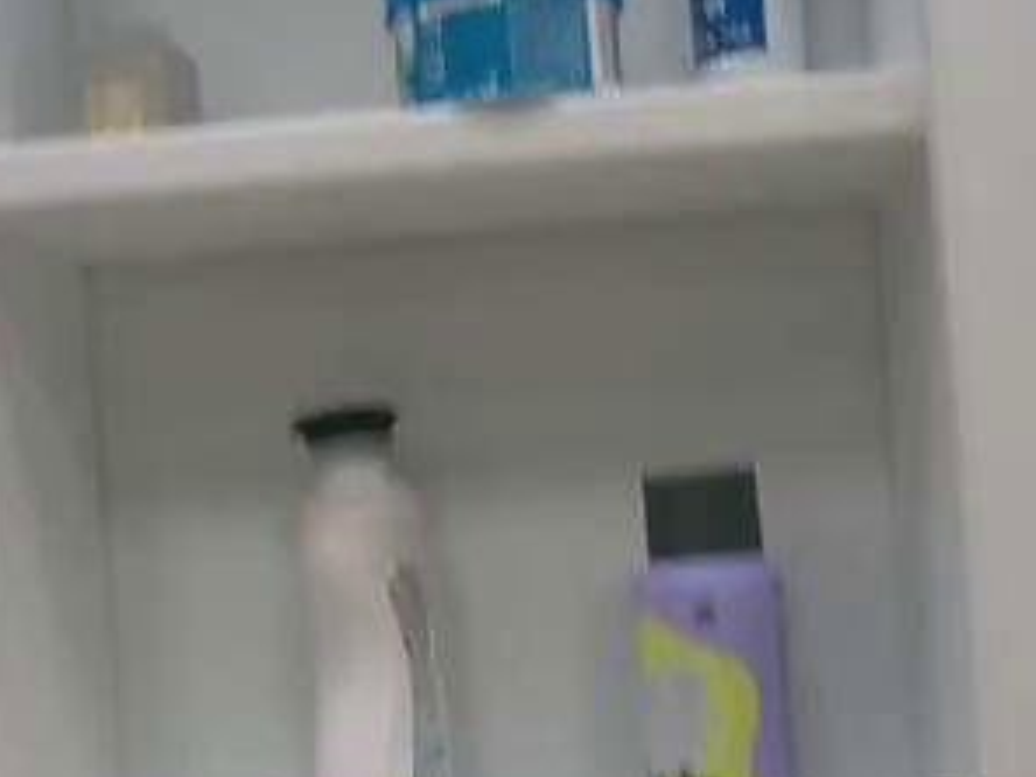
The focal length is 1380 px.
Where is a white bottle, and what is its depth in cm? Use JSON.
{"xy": [365, 544], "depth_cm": 42.9}
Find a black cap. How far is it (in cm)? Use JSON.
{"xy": [698, 509], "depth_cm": 41.0}
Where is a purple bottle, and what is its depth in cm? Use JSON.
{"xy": [715, 628], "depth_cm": 40.6}
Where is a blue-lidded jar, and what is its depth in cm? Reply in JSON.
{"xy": [512, 15], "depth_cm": 37.8}
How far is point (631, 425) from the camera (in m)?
0.479
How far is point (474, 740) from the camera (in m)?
0.478
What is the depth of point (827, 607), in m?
0.466
